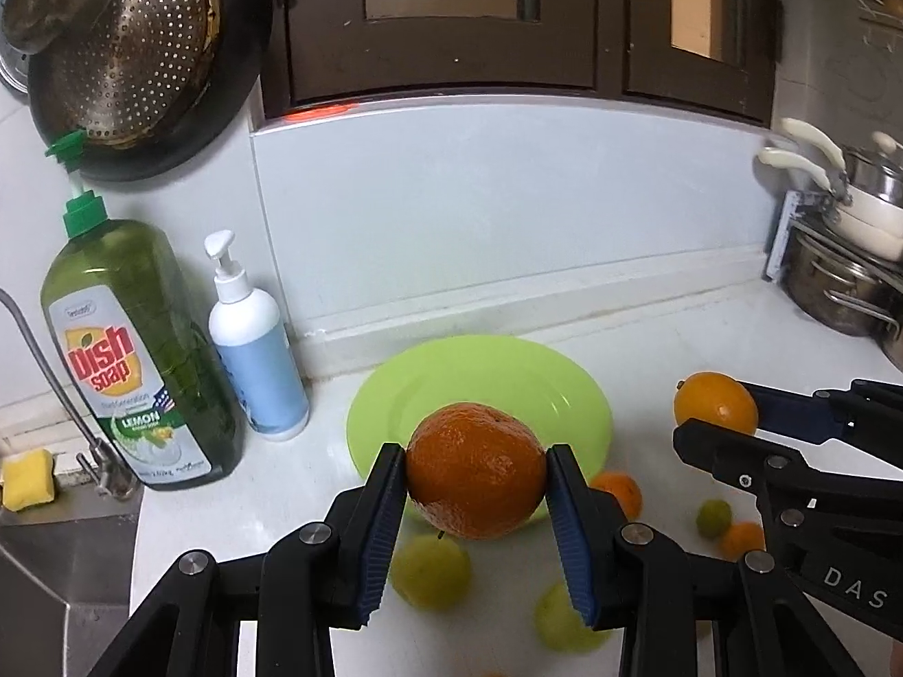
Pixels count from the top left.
> If you rotated the image a half turn, which side of the dark orange mandarin at <476, 471> would the green dish soap bottle at <136, 354> be on, left or right? Format: JSON
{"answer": "right"}
> Pushing the green dish soap bottle at <136, 354> leftward: does that bring it nearer the image centre? Format: JSON
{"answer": "no"}
> If you stood where the camera is, facing the same way, which way, right or left, would you turn your head to look straight at the white pump bottle at <257, 349>? Format: JSON
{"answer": "left"}
> If the camera moved only as far as the green dish soap bottle at <136, 354> is away, would it still fall short of the dark orange mandarin at <476, 471>? Format: JSON
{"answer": "no"}
> Counting sideways only, which of the dark orange mandarin at <476, 471> or the white pump bottle at <257, 349> sits farther from the right side of the frame? Format: JSON
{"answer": "the white pump bottle"}
> Towing the dark orange mandarin at <476, 471> and the green dish soap bottle at <136, 354> away from the lens together, is the dark orange mandarin at <476, 471> the trailing one? Format: JSON
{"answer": "yes"}
